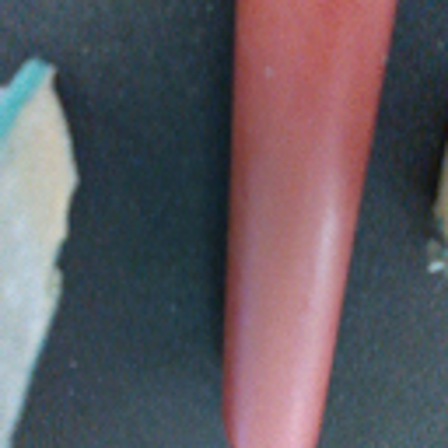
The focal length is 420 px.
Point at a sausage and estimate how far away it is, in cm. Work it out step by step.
Location: (288, 211)
Endpoints: (228, 221), (354, 225)
Span in pixels = √((354 − 228)² + (225 − 221)²) = 126 px
Actual span ≈ 2.2 cm
Distance from the camera = focal length × actual span / span in pixels = 420 × 2.2 / 126 = 7.3 cm
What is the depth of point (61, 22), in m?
0.076
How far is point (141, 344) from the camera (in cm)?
10.9
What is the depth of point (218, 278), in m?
0.101
